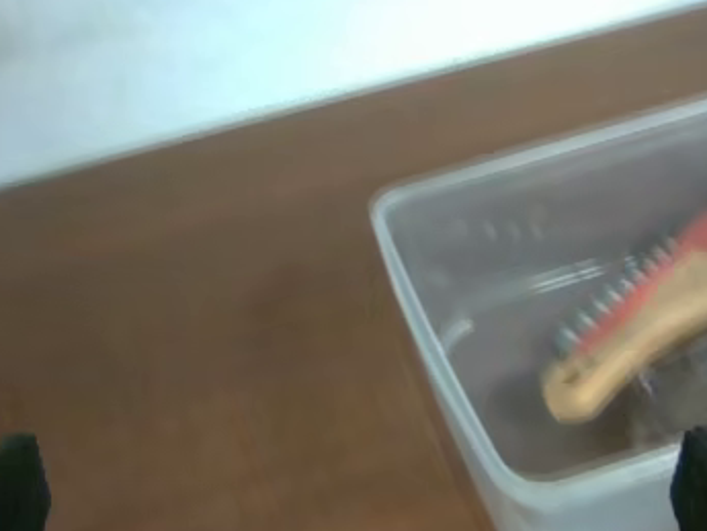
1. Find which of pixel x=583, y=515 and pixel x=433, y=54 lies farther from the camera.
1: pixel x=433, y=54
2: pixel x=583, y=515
1
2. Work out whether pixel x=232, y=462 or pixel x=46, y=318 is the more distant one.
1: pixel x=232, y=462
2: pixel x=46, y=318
2
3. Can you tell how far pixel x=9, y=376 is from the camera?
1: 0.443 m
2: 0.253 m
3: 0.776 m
1
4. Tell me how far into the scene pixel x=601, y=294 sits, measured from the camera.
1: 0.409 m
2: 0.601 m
1
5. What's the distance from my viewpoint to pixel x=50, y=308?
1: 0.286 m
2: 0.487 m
2
